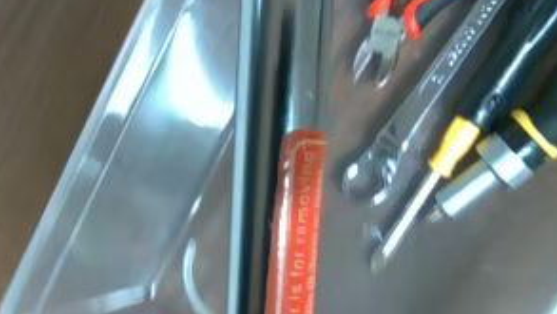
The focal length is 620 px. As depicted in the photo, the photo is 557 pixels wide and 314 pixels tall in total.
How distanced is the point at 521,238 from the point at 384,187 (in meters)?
0.060

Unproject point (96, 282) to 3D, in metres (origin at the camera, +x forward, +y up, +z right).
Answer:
(0.259, -0.054, -0.078)

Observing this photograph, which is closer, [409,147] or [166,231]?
[409,147]

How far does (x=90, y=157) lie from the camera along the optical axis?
0.663ft

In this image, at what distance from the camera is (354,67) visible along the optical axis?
27.8 cm

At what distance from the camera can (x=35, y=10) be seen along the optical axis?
12.75 inches

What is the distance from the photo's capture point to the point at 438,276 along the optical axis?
263 mm

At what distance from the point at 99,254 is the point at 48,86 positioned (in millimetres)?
98

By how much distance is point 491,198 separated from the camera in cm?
26.0

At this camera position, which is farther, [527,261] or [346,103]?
[346,103]

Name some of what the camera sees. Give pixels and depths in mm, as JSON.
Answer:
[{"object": "black-handled screwdriver", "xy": [525, 18], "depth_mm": 245}]

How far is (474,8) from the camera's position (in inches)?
10.40

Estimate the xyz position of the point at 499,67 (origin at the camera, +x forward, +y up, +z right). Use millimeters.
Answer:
(249, 35, 86)

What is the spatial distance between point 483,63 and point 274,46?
20.0 centimetres

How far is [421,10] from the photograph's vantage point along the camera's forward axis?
260mm

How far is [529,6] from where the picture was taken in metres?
0.245

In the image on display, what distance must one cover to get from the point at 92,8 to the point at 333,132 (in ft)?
0.460

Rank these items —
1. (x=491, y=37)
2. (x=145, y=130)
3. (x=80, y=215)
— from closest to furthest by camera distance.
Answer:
(x=80, y=215) < (x=491, y=37) < (x=145, y=130)
